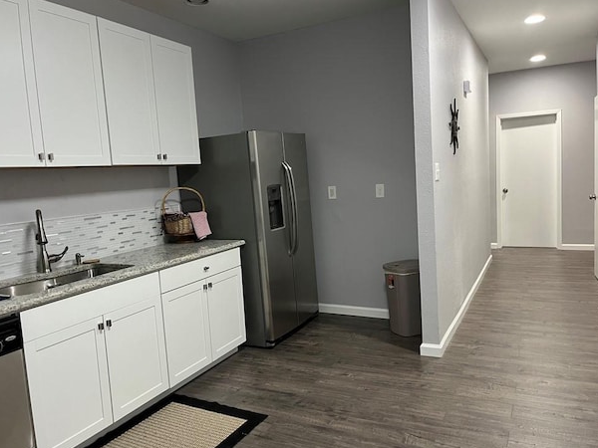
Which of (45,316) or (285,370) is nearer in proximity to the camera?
(45,316)

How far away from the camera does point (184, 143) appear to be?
3.57m

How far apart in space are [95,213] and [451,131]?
2784mm

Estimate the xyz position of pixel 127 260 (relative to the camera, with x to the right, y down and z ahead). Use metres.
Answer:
(-1.09, 0.23, 3.06)

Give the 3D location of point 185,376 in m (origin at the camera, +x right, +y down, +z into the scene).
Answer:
(-0.72, 0.97, 3.07)

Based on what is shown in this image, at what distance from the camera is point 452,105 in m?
4.03

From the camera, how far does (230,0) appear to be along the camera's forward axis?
356cm

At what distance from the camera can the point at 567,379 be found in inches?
117

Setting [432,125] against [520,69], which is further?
[520,69]

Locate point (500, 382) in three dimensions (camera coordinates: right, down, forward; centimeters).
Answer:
(123, 97, 298)

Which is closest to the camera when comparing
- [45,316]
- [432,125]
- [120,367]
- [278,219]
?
[45,316]

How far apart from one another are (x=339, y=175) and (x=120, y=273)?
2.35 meters

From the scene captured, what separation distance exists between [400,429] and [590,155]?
19.8 feet

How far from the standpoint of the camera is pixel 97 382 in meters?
2.43

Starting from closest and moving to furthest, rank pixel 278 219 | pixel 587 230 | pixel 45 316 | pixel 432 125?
1. pixel 45 316
2. pixel 432 125
3. pixel 278 219
4. pixel 587 230

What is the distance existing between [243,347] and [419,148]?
2.01 metres

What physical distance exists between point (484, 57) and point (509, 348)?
158 inches

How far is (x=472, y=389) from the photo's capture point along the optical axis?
114 inches

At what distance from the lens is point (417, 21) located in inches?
126

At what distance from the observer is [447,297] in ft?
12.1

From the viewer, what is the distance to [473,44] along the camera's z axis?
516cm

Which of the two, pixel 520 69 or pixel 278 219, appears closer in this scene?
pixel 278 219

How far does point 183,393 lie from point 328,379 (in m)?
0.92
